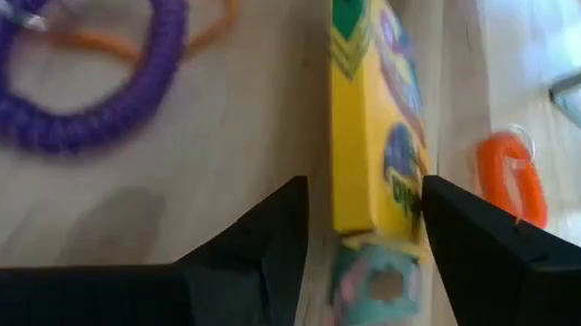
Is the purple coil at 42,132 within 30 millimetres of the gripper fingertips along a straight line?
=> No.
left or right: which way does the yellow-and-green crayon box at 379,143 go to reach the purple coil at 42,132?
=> left
